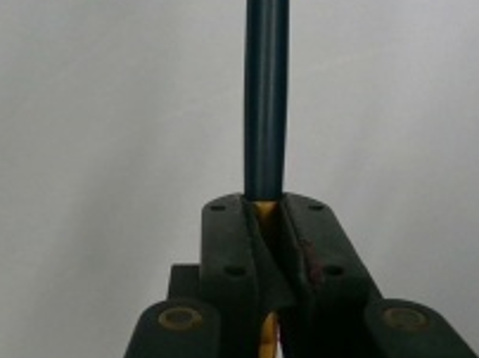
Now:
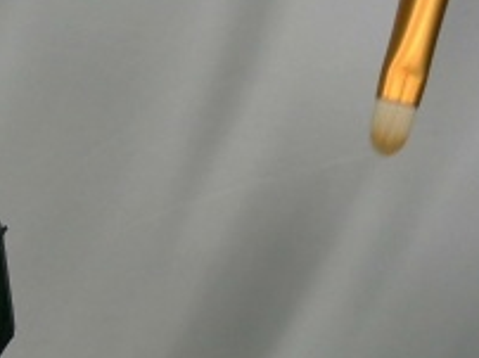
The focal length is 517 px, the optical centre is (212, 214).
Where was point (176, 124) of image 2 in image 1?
[155, 38]
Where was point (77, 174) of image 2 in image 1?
[56, 91]
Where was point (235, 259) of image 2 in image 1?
[217, 171]
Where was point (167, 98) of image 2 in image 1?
[144, 11]
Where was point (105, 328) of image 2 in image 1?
[90, 247]
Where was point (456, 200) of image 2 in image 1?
[421, 105]
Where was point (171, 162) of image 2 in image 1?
[151, 76]
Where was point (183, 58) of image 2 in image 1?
out of view
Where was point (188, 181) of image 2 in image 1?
[168, 95]
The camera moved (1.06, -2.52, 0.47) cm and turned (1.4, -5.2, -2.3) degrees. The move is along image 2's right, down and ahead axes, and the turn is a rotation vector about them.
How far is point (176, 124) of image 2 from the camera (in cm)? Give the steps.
Same point in image 1: (155, 38)
Lens distortion: small
With the camera's turn undone = (155, 38) rotated by (-1.4, 5.2, 2.3) degrees = (209, 52)
Shift in y = 52 - 124 = -72 px
Pixels from centre = 52 - 214 = -162 px
Depth = (focal length * move down - pixels from centre * move ahead) / shift = (517 * (-2.52) - (-162) * 0.47) / (-72) = (-1302.84 - (-76.14)) / (-72) = -1226.7 / (-72) = 17.0 cm
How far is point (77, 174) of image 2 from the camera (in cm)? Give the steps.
Same point in image 1: (56, 91)
Lens distortion: small
With the camera's turn undone = (56, 91) rotated by (-1.4, 5.2, 2.3) degrees = (111, 102)
Shift in y = 102 - 174 = -72 px
Pixels from centre = 102 - 214 = -112 px
Depth = (focal length * move down - pixels from centre * move ahead) / shift = (517 * (-2.52) - (-112) * 0.47) / (-72) = (-1302.84 - (-52.64)) / (-72) = -1250.2 / (-72) = 17.4 cm
